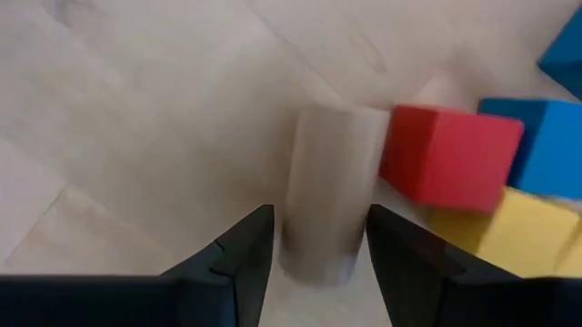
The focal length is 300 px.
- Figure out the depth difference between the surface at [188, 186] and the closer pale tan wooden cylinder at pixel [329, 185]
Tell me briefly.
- Close to 2.6 cm.
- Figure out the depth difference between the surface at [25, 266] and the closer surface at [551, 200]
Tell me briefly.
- Close to 2.1 cm.
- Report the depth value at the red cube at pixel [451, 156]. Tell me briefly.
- 8.9 cm.
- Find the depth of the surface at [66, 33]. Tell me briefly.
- 10.1 cm or so.
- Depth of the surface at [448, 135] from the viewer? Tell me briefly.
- Its depth is about 8.7 cm.
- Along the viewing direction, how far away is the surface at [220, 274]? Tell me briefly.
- That's 5.8 cm.
